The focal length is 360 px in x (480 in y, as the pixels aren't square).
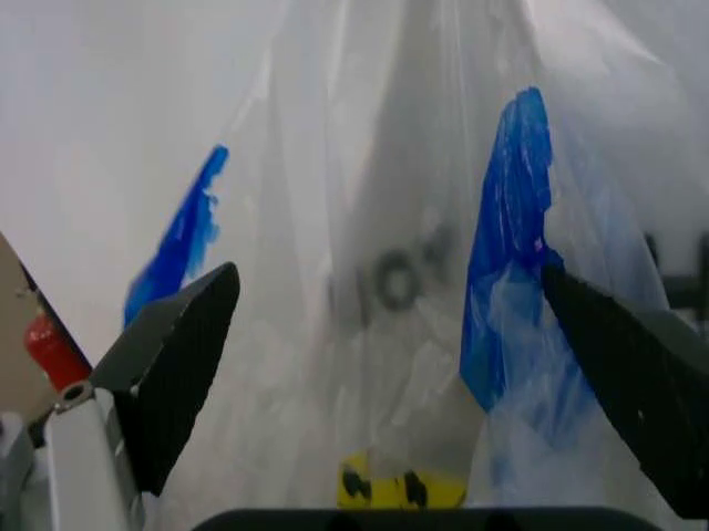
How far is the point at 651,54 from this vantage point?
0.466 feet

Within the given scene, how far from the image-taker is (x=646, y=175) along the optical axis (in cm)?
14.2

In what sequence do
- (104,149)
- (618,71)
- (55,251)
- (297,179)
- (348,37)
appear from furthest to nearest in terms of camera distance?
1. (55,251)
2. (104,149)
3. (297,179)
4. (348,37)
5. (618,71)

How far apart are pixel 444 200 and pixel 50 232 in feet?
1.869

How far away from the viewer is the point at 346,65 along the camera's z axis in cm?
21.0

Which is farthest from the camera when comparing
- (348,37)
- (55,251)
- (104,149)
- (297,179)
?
(55,251)

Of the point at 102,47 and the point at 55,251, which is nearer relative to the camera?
the point at 102,47

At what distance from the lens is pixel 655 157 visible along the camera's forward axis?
5.52 inches

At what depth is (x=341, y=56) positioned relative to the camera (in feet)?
0.687

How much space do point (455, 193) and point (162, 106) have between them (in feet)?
0.813

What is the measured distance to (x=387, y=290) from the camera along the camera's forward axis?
21.7 cm

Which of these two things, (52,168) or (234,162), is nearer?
(234,162)

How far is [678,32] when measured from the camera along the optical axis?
134 millimetres

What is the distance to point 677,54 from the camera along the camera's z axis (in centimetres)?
13.5

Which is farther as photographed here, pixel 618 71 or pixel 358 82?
pixel 358 82

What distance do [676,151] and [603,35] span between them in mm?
44

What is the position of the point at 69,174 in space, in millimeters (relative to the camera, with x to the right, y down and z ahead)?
(-327, -85, 410)

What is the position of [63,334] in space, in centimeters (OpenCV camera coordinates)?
(-55.7, 9.1, 68.7)

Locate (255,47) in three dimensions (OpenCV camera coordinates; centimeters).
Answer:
(-6.3, -11.0, 23.3)

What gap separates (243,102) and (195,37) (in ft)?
0.153

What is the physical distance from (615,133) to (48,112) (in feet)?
1.612

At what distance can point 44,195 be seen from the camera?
461 millimetres

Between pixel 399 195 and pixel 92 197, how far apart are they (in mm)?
389
